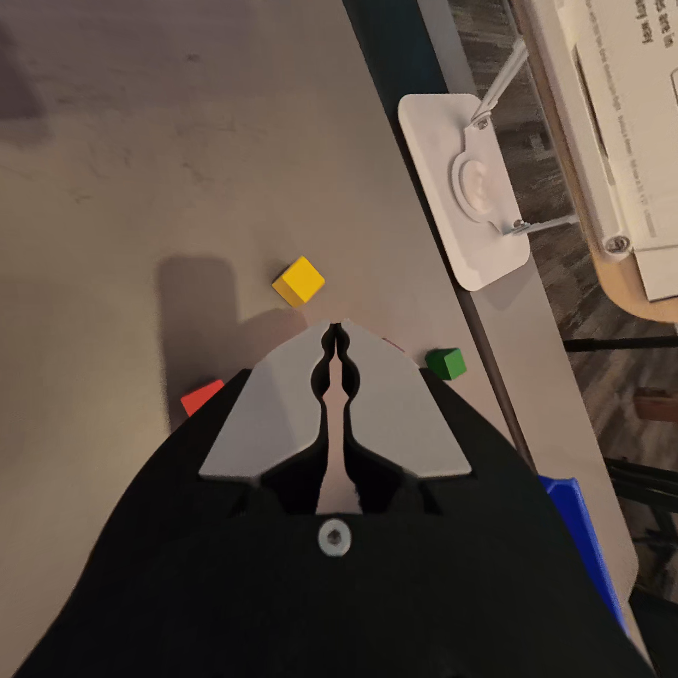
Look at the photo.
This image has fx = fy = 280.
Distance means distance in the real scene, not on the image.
### What is the distance between the point at (157, 59) and the point at (475, 32), measured point to point?
approx. 2387 mm

### In the actual world, the point at (536, 238) is how far from the point at (214, 129)?
approx. 2120 mm

### Depth reading at the point at (107, 292)?
approx. 175 mm

### Say the depth of the point at (107, 315).
approx. 174 mm

### please estimate depth for the point at (475, 32)
approx. 1683 mm

### Is the point at (157, 59) further back in the scene than the point at (536, 238)? (Y/N)
N

### Tell me the distance between the point at (107, 292) and the point at (107, 315).
approx. 15 mm

### The point at (214, 129) is how far from the camera?
approx. 213 mm

